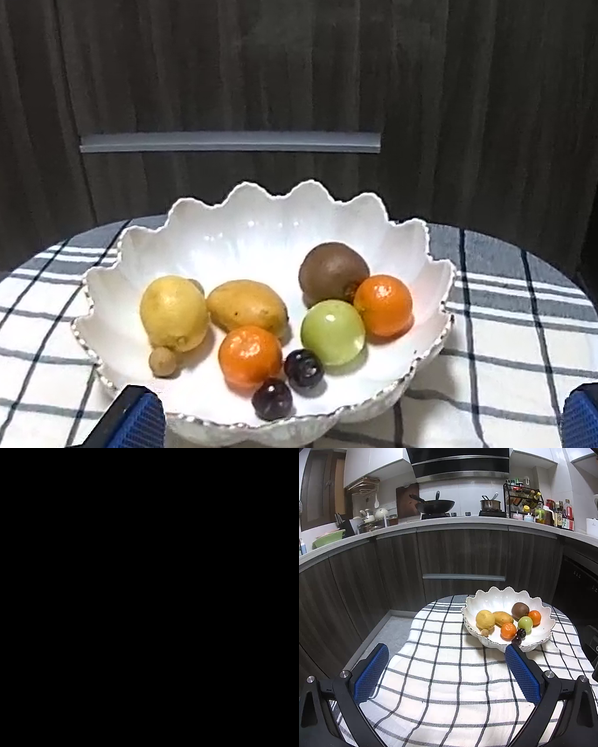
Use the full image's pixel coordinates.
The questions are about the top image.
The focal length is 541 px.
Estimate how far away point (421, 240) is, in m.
0.445
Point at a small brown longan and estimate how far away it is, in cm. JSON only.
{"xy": [163, 361], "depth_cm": 37.3}
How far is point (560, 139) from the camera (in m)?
0.923
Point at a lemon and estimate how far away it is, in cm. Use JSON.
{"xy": [173, 312], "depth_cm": 38.0}
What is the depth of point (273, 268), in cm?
49.9
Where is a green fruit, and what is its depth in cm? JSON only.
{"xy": [333, 332], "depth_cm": 38.2}
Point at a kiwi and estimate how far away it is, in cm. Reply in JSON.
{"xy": [333, 273], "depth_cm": 42.6}
